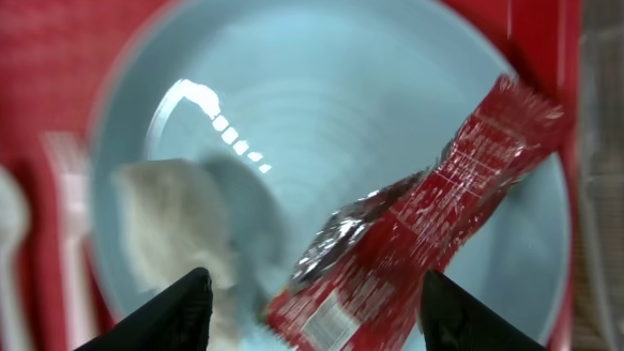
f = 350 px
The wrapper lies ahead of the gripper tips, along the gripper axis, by 0.017 meters.
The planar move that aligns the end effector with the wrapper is 0.010 meters to the right and 0.028 meters down.
